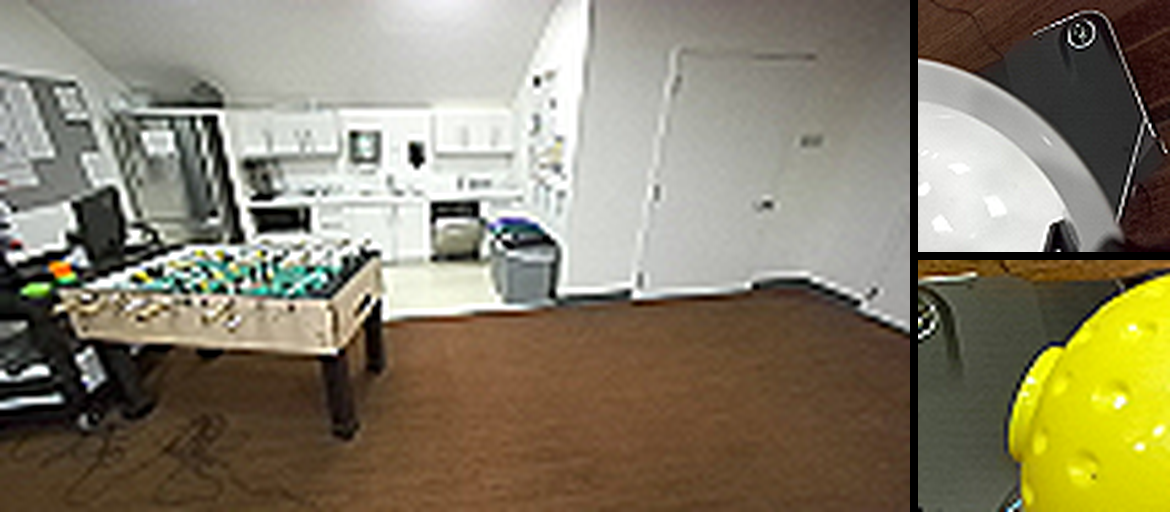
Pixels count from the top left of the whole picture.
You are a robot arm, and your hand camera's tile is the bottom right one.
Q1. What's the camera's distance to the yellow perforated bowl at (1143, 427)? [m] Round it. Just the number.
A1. 0.08

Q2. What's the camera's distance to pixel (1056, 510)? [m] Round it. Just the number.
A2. 0.09

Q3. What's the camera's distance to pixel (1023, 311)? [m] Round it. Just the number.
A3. 0.52

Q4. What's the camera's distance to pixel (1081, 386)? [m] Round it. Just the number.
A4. 0.09

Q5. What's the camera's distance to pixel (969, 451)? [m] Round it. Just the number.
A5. 0.44

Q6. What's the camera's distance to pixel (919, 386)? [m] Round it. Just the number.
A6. 0.44

